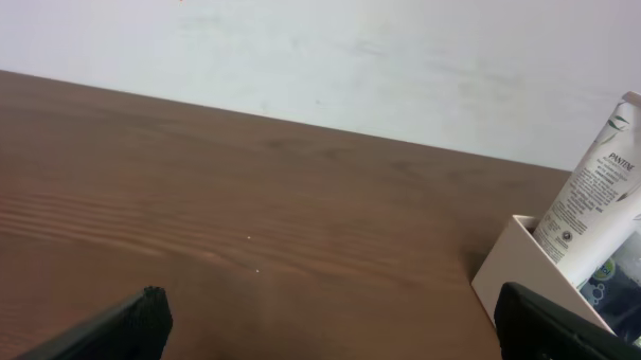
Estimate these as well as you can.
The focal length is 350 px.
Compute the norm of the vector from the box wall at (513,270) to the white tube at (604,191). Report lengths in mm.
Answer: Around 92 mm
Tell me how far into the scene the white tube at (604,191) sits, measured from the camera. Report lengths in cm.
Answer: Around 23.5 cm
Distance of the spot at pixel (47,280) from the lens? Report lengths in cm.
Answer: Around 26.6 cm
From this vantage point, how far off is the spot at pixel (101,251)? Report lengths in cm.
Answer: Around 29.9 cm
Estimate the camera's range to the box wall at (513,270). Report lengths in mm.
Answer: Around 285 mm
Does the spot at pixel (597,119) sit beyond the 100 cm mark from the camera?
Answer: No
